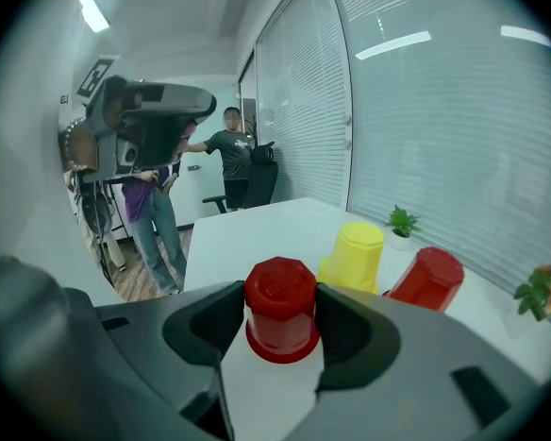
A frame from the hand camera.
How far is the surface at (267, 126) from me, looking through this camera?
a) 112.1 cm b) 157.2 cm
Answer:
a) 112.1 cm
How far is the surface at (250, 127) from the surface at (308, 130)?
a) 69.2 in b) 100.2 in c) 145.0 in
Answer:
a) 69.2 in
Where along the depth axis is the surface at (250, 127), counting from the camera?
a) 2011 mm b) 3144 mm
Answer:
a) 2011 mm
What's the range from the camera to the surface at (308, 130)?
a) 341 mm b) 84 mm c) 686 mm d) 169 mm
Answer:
c) 686 mm
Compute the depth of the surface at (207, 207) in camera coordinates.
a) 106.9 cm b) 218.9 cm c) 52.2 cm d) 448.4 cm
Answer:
b) 218.9 cm
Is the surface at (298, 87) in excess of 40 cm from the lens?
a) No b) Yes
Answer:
b) Yes
